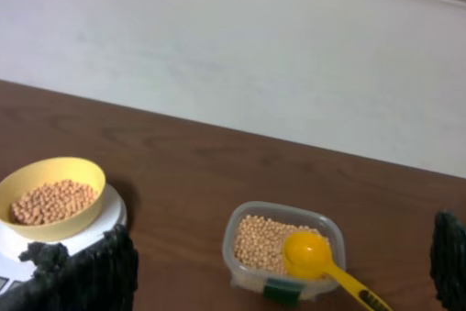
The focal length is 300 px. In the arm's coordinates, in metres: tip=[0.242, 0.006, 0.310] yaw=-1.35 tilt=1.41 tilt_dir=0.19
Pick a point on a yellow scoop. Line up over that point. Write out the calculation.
Yellow scoop: at (309, 263)
Going straight down, the gripper lands: below the image
Offset right in the image ≈ 0.091 m
Offset up in the image ≈ 0.169 m
Image right, in the arm's axes = (cos(yaw), sin(yaw)) = (cos(-1.35), sin(-1.35)) = (0.219, -0.976)
Image up, in the arm's axes = (-sin(yaw), cos(yaw)) = (0.976, 0.219)
Move = offset right × image right + offset up × image up = 0.091 × (0.219, -0.976) + 0.169 × (0.976, 0.219) = (0.185, -0.052) m
New position = tip + move = (0.242, 0.006) + (0.185, -0.052) = (0.427, -0.046) m
Length of the move = √(0.185² + (-0.052)²) = 0.192 m
Lined up to begin with (within 0.02 m)? 0.192 ≥ 0.02, so no
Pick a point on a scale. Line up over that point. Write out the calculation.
Scale: at (7, 271)
Going straight down, the gripper lands: below the image
Offset right in the image ≈ -0.261 m
Offset up in the image ≈ 0.139 m
Image right, in the arm's axes = (cos(yaw), sin(yaw)) = (cos(-1.35), sin(-1.35)) = (0.219, -0.976)
Image up, in the arm's axes = (-sin(yaw), cos(yaw)) = (0.976, 0.219)
Move = offset right × image right + offset up × image up = -0.261 × (0.219, -0.976) + 0.139 × (0.976, 0.219) = (0.079, 0.285) m
New position = tip + move = (0.242, 0.006) + (0.079, 0.285) = (0.321, 0.291) m
Length of the move = √(0.079² + 0.285²) = 0.296 m
Lined up to begin with (within 0.02 m)? 0.296 ≥ 0.02, so no
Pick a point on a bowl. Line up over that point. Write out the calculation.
Bowl: at (50, 170)
Going straight down, the gripper lands: below the image
Offset right in the image ≈ -0.272 m
Offset up in the image ≈ 0.254 m
Image right, in the arm's axes = (cos(yaw), sin(yaw)) = (cos(-1.35), sin(-1.35)) = (0.219, -0.976)
Image up, in the arm's axes = (-sin(yaw), cos(yaw)) = (0.976, 0.219)
Move = offset right × image right + offset up × image up = -0.272 × (0.219, -0.976) + 0.254 × (0.976, 0.219) = (0.188, 0.321) m
New position = tip + move = (0.242, 0.006) + (0.188, 0.321) = (0.430, 0.327) m
Length of the move = √(0.188² + 0.321²) = 0.372 m
Lined up to begin with (within 0.02 m)? 0.372 ≥ 0.02, so no
